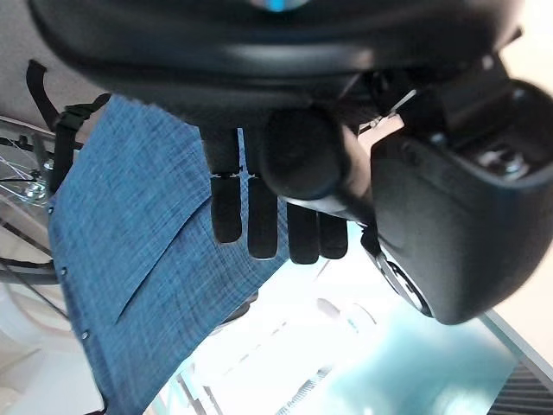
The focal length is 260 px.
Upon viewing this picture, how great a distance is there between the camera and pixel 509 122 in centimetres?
3.9

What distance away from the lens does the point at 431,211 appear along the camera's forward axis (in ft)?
0.154

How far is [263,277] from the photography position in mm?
209

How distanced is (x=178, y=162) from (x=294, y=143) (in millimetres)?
248

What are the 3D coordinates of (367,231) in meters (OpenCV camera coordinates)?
(0.026, 0.005, 0.087)

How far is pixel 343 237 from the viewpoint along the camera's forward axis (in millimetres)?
143

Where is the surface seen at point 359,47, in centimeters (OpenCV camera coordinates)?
(1.1, -2.6, 3.9)

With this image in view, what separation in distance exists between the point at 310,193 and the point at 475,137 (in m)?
0.033

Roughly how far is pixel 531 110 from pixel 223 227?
0.391 ft

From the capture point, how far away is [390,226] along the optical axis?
0.200ft

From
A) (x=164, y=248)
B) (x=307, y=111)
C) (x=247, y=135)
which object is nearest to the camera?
(x=307, y=111)

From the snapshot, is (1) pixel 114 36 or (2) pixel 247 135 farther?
(2) pixel 247 135

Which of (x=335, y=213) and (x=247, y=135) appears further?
(x=247, y=135)

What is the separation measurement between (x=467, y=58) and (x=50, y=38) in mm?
71

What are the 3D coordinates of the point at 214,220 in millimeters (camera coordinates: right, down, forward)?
(-38, 1, 133)

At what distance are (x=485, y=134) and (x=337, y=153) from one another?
2.7 centimetres

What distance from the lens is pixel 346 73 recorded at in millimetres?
45

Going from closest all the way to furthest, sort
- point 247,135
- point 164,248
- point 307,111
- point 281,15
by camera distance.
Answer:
point 281,15 < point 307,111 < point 247,135 < point 164,248

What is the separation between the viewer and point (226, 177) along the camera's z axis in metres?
0.135

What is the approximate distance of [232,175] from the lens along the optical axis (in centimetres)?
13.6

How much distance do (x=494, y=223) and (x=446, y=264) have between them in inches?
0.53

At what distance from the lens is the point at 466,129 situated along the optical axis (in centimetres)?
4.0
